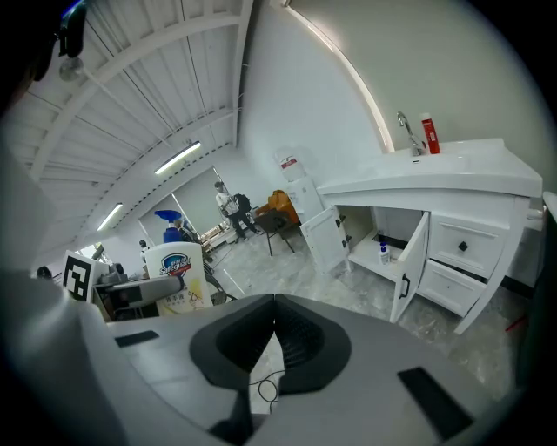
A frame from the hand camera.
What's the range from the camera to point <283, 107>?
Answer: It's roughly 1.29 m from the lens.
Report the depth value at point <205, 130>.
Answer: Estimated at 2.39 m.
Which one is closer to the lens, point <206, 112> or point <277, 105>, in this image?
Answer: It looks like point <277, 105> is nearer.
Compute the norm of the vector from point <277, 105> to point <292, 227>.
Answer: 2.04 m
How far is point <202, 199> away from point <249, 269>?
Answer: Estimated: 3.03 m.
